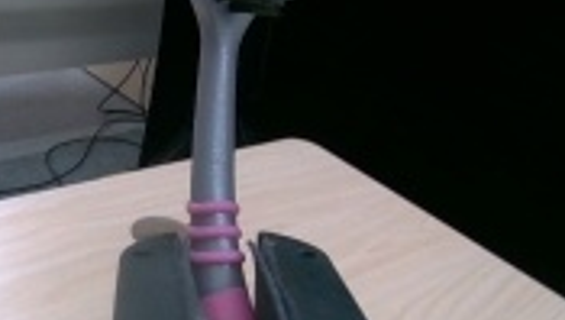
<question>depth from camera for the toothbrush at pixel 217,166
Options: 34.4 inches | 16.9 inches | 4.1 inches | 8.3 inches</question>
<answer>4.1 inches</answer>
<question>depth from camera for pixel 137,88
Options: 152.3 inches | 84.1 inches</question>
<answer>84.1 inches</answer>
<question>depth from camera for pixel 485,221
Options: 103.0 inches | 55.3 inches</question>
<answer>55.3 inches</answer>
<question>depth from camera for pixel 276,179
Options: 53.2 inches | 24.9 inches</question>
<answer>24.9 inches</answer>
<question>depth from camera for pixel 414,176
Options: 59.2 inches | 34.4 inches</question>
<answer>59.2 inches</answer>
